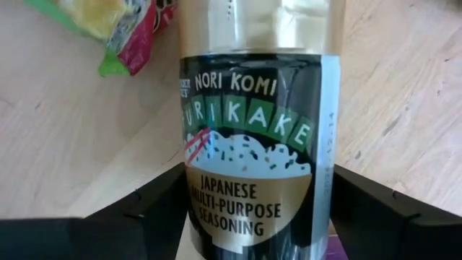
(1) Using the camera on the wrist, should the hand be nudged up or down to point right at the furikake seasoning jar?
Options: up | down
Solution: up
